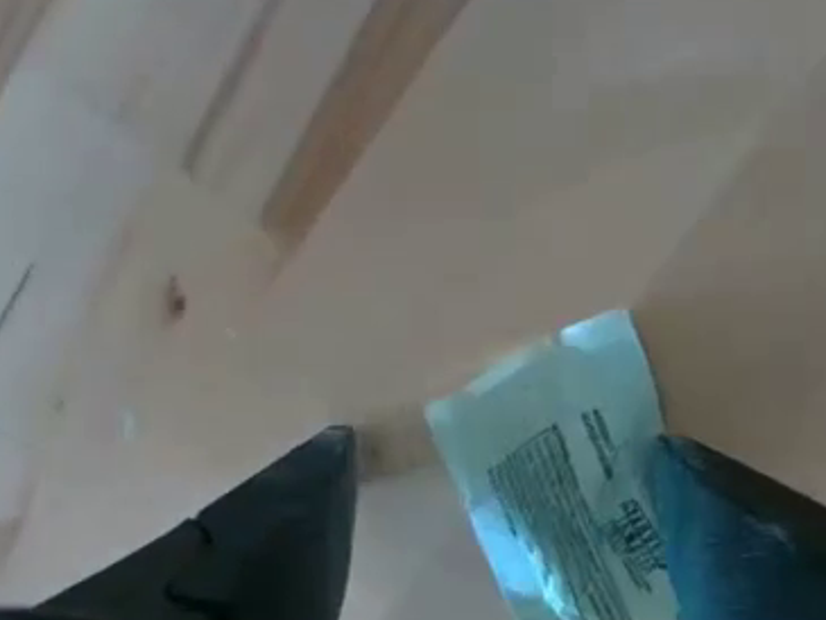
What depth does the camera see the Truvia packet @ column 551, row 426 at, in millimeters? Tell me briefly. Approximately 113 mm.
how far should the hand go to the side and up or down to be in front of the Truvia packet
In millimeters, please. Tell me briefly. Correction is 6 mm right and 5 mm up.
